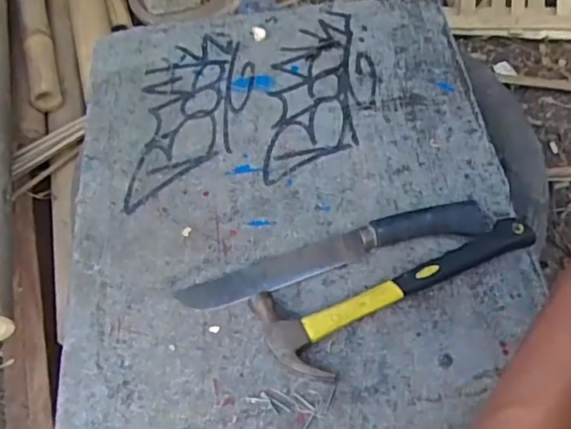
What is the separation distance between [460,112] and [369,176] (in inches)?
5.31

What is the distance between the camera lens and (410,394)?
504 mm

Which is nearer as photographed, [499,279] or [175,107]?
[499,279]

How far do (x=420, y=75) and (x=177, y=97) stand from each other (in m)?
0.286

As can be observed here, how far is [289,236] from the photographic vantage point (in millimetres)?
588

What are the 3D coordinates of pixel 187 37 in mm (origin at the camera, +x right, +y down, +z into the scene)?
(-123, -223, 745)

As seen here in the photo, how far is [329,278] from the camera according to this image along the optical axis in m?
0.562

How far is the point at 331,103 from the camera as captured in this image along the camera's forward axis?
67.1 cm

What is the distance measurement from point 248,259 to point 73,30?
26.17 inches

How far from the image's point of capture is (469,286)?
549 millimetres

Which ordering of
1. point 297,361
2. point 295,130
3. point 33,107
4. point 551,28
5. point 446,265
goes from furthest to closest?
point 551,28 → point 33,107 → point 295,130 → point 446,265 → point 297,361

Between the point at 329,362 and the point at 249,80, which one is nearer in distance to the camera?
the point at 329,362

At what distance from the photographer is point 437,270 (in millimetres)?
542

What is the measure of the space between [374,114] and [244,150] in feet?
0.499

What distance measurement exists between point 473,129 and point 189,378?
39.5 cm

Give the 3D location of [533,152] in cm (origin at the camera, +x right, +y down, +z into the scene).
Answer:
(30.3, -7.6, 72.4)

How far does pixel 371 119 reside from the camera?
26.02 inches

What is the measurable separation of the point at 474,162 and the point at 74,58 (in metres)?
0.717

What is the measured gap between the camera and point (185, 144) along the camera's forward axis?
2.152 feet

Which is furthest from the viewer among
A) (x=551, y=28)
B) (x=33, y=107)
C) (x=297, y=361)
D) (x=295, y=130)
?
(x=551, y=28)

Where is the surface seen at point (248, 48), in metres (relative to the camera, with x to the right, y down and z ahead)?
(-0.046, -0.204, 0.729)

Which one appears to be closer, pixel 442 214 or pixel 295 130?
pixel 442 214

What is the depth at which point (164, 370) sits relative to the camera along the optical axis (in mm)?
525
